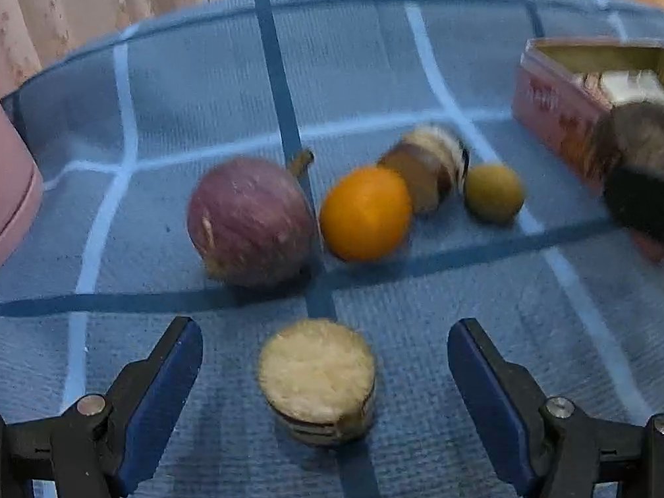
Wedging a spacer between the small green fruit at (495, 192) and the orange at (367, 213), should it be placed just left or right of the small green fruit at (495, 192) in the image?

left

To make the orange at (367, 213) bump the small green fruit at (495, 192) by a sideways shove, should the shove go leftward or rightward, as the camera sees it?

rightward

